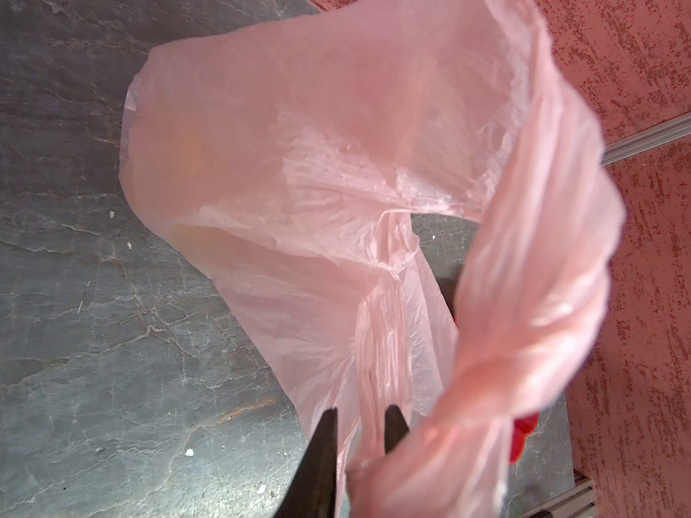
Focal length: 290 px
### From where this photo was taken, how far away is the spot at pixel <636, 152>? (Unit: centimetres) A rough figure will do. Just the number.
67

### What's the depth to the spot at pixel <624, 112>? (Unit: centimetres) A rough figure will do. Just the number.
60

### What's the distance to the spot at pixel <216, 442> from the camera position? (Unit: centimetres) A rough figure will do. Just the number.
28

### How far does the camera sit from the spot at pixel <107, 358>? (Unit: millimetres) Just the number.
255

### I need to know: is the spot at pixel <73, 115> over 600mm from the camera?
no

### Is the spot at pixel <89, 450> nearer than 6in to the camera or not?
no

